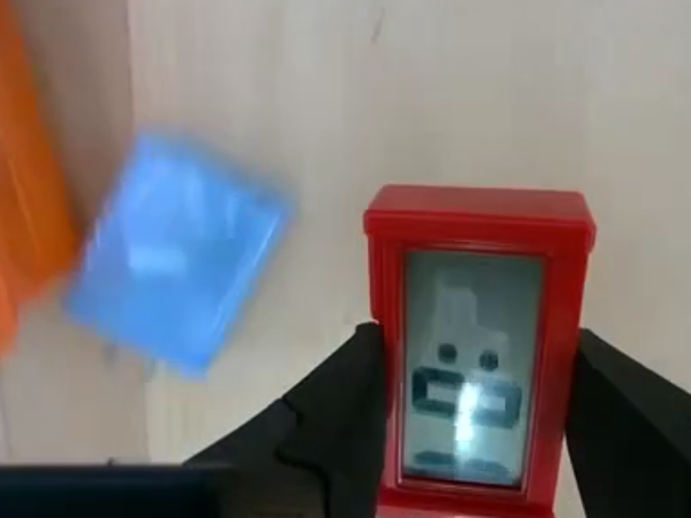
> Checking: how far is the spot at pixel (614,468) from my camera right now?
Roughly 7.5 cm
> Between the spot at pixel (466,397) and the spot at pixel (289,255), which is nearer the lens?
The spot at pixel (466,397)
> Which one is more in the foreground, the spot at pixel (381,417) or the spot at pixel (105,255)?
The spot at pixel (381,417)
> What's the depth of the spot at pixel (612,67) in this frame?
Roughly 17.2 cm
